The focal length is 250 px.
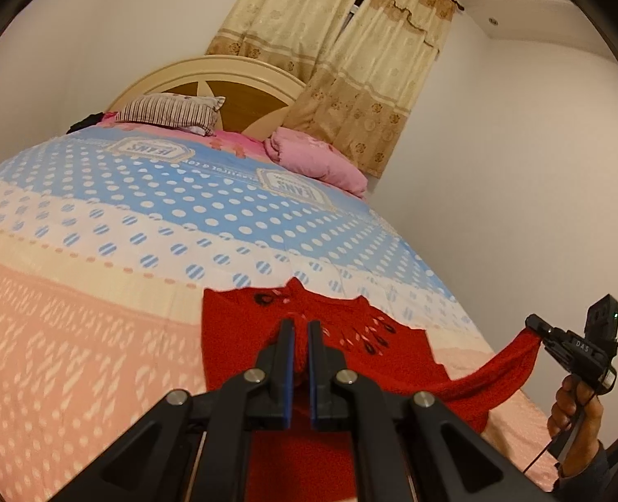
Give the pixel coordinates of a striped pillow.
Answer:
[172, 112]

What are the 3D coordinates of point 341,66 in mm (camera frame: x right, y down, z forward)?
(227, -1248, 1352)

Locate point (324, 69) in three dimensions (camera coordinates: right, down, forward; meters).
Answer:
(0.113, -1.205, 1.348)

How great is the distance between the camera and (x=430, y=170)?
1.92 meters

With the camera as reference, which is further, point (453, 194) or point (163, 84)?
point (453, 194)

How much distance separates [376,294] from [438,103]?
1989mm

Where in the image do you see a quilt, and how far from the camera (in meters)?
(164,213), 0.445 meters

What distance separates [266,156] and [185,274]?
1096 millimetres

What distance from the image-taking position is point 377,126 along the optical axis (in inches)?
65.11

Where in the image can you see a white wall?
(513,188)

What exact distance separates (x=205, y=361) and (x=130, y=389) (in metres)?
0.09

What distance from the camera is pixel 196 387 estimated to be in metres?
0.21

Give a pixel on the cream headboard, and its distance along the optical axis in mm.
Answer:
(234, 71), 1271 mm

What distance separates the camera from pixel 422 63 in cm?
140.7

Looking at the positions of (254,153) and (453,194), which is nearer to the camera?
(254,153)

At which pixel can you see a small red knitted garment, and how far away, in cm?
(242,324), 29.5 cm

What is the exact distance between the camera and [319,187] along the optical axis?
1163 millimetres

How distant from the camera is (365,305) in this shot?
46.2 cm

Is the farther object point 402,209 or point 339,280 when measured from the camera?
point 402,209

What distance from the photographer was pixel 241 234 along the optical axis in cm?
50.8

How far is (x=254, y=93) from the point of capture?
1.38 metres

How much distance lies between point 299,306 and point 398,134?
181.3 centimetres
